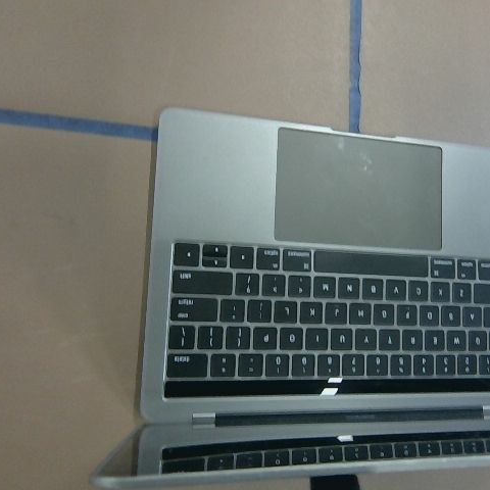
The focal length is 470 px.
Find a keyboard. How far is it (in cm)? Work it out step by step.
Position in the image: (267, 321)
Edges: (341, 251), (341, 392)
Apparent span = 392 - 251 = 141 px
True span ~ 10.3 cm
Distance = focal length * true span / apparent span = 470 * 10.3 / 141 = 34.3 cm
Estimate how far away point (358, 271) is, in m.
0.358
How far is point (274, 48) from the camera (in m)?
0.367
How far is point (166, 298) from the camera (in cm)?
32.2
